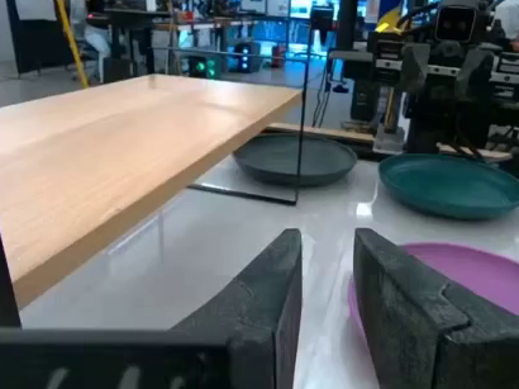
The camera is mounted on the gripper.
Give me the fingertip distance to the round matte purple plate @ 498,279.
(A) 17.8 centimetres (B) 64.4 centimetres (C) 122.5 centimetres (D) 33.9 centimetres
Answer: (D)
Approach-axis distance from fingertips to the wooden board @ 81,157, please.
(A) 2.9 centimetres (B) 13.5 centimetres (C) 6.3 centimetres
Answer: (B)
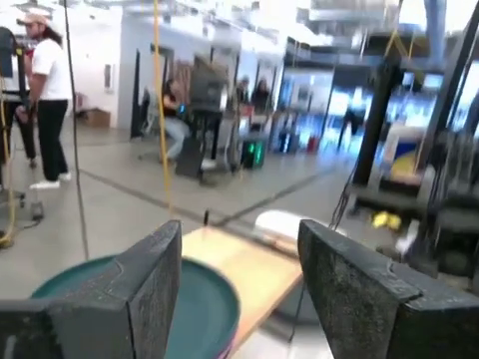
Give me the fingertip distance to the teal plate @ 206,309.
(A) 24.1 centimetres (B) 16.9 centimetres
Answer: (A)
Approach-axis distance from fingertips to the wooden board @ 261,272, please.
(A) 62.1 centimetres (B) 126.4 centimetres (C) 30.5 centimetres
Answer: (C)
